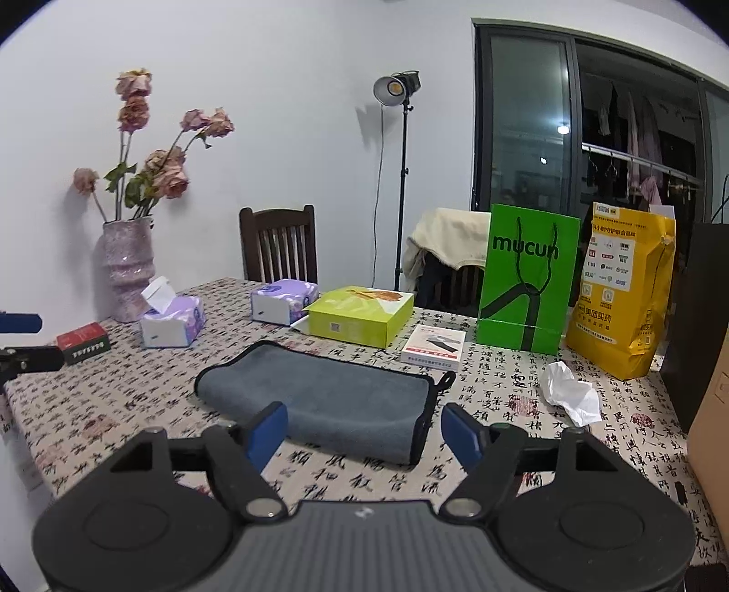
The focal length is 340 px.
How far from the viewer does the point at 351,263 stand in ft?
6.005

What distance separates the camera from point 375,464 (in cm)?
32.6

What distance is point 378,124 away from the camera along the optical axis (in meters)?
1.788

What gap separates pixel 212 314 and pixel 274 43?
42.77 inches

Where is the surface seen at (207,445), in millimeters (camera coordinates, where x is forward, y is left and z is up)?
(78, 42, -31)

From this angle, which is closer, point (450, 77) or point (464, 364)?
point (464, 364)

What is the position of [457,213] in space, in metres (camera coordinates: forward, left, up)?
(1.388, -0.395, 0.502)

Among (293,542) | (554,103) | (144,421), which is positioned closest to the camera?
(293,542)

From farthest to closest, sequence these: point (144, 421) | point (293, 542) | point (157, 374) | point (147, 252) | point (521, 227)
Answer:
1. point (147, 252)
2. point (521, 227)
3. point (157, 374)
4. point (144, 421)
5. point (293, 542)

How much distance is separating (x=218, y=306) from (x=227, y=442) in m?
0.767

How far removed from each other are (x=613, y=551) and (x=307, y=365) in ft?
1.579

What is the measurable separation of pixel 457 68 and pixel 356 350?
78.73 inches

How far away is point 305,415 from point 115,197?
737 mm

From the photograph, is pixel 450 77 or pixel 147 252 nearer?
pixel 147 252

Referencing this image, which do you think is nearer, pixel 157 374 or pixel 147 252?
pixel 157 374

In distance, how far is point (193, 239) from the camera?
90.5cm

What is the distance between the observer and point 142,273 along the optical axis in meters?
0.638

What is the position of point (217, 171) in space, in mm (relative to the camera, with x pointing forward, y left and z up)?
(917, 473, 496)

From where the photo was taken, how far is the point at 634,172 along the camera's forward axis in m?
2.018

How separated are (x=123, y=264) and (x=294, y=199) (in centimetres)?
85.5

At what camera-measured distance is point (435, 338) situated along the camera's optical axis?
0.586 meters

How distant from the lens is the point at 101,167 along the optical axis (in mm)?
554

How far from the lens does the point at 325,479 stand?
0.992ft
